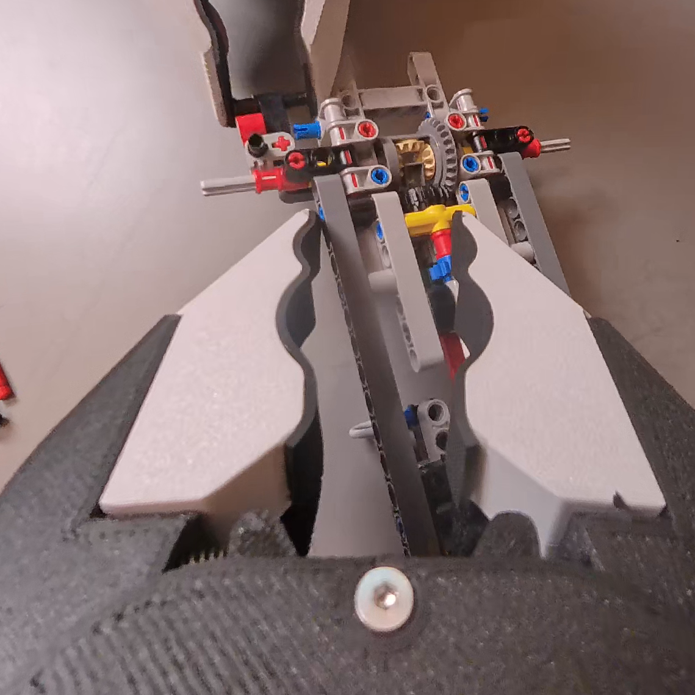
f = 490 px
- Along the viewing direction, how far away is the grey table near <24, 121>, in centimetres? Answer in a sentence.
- The depth at the grey table near <24, 121> is 19 cm.
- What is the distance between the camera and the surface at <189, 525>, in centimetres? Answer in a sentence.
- Looking through the camera, the surface at <189, 525> is about 7 cm away.
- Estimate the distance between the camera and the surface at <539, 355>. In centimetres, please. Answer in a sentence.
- From the look of it, the surface at <539, 355> is 8 cm from the camera.
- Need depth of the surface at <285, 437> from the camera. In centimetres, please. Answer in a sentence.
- Measured from the camera, the surface at <285, 437> is 7 cm away.
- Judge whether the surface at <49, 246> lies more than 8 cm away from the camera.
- yes
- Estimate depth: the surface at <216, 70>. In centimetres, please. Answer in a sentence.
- The z-distance from the camera to the surface at <216, 70> is 14 cm.
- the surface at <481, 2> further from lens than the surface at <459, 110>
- yes
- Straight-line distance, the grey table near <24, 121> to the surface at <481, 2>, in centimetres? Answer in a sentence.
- The actual distance between the grey table near <24, 121> and the surface at <481, 2> is close to 20 cm.
